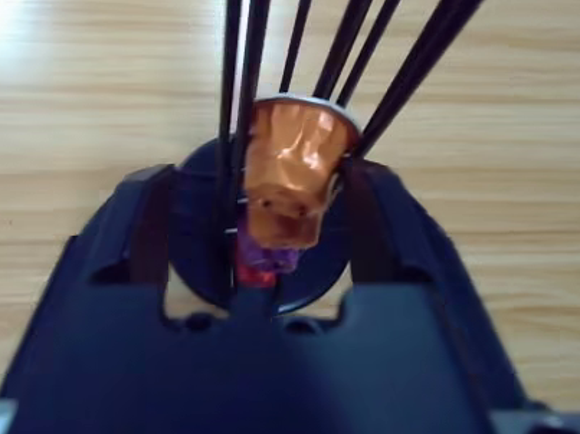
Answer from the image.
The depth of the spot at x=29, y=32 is 260mm.
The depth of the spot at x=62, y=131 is 242mm.
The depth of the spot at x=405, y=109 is 299mm.
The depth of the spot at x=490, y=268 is 268mm.
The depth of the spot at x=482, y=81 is 324mm.
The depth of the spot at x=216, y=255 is 225mm.
